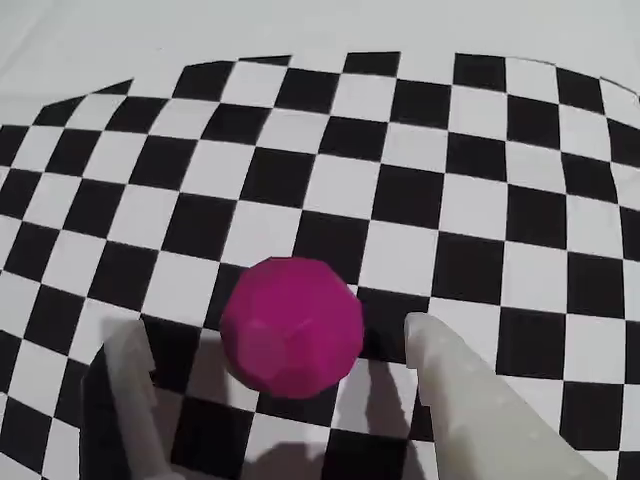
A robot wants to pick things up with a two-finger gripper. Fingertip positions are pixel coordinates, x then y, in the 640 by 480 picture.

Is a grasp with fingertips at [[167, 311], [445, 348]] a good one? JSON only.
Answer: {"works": true}

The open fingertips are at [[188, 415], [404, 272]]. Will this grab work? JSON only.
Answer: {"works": true}

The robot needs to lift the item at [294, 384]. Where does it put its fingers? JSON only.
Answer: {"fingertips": [[193, 377], [399, 306]]}

